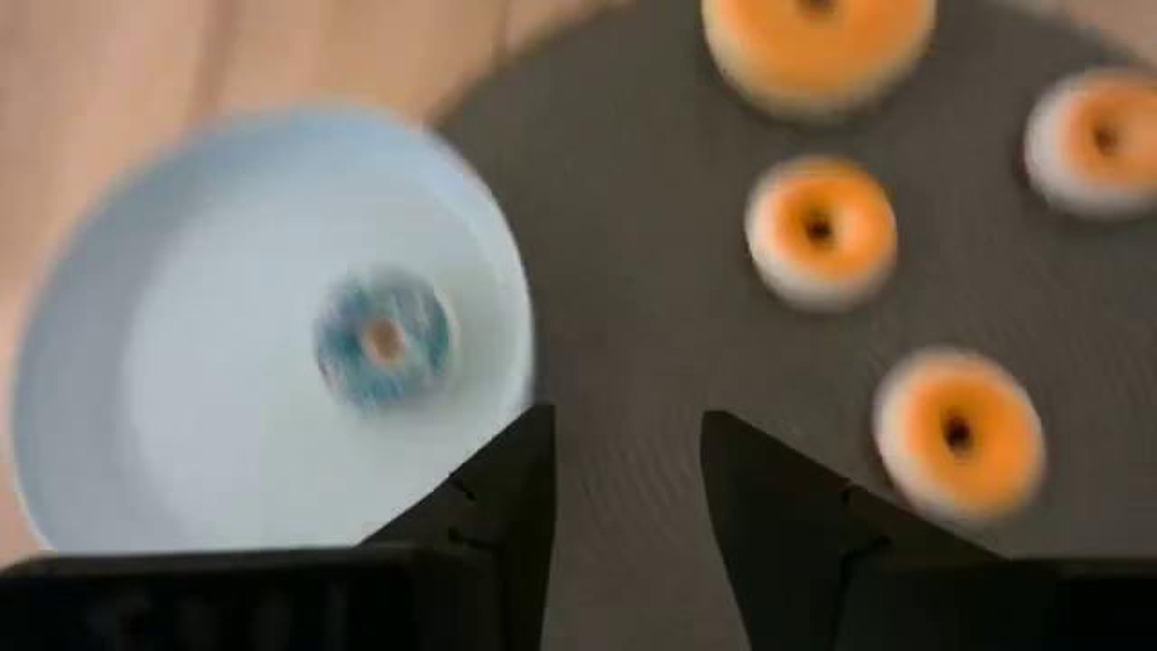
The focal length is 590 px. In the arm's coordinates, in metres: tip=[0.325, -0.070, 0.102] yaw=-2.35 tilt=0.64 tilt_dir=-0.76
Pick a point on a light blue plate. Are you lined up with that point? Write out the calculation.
Light blue plate: pixel (190, 443)
Where the gripper would land if lowered straight down: (620, 466)
Gap right in the image ≈ -0.152 m
Gap up in the image ≈ 0.009 m
Image right, in the arm's axes = (cos(yaw), sin(yaw)) = (cos(-2.35), sin(-2.35)) = (-0.703, -0.711)
Image up, in the arm's axes = (-sin(yaw), cos(yaw)) = (0.711, -0.703)
Move = gap right × image right + gap up × image up = -0.152 × (-0.703, -0.711) + 0.009 × (0.711, -0.703) = (0.113, 0.102) m
Target = tip + move = (0.325, -0.070) + (0.113, 0.102) = (0.438, 0.032) m
Length of the move = √(0.113² + 0.102²) = 0.152 m
Lined up (within 0.02 m)? 0.152 ≥ 0.02, so no
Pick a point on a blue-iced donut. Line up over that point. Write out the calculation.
Blue-iced donut: pixel (384, 335)
Where the gripper would land if lowered straight down: (620, 466)
Gap right in the image ≈ -0.079 m
Gap up in the image ≈ 0.043 m
Image right, in the arm's axes = (cos(yaw), sin(yaw)) = (cos(-2.35), sin(-2.35)) = (-0.703, -0.711)
Image up, in the arm's axes = (-sin(yaw), cos(yaw)) = (0.711, -0.703)
Move = gap right × image right + gap up × image up = -0.079 × (-0.703, -0.711) + 0.043 × (0.711, -0.703) = (0.086, 0.026) m
Target = tip + move = (0.325, -0.070) + (0.086, 0.026) = (0.411, -0.044) m
Length of the move = √(0.086² + 0.026²) = 0.090 m
Lined up before moving (within 0.02 m)? 0.090 ≥ 0.02, so no
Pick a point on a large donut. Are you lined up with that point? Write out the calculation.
Large donut: pixel (1091, 136)
Where the gripper would land if lowered straight down: (620, 466)
Gap right in the image ≈ 0.167 m
Gap up in the image ≈ 0.110 m
Image right, in the arm's axes = (cos(yaw), sin(yaw)) = (cos(-2.35), sin(-2.35)) = (-0.703, -0.711)
Image up, in the arm's axes = (-sin(yaw), cos(yaw)) = (0.711, -0.703)
Move = gap right × image right + gap up × image up = 0.167 × (-0.703, -0.711) + 0.110 × (0.711, -0.703) = (-0.039, -0.196) m
Target = tip + move = (0.325, -0.070) + (-0.039, -0.196) = (0.286, -0.266) m
Length of the move = √((-0.039)² + (-0.196)²) = 0.200 m
Lined up (within 0.02 m)? 0.200 ≥ 0.02, so no
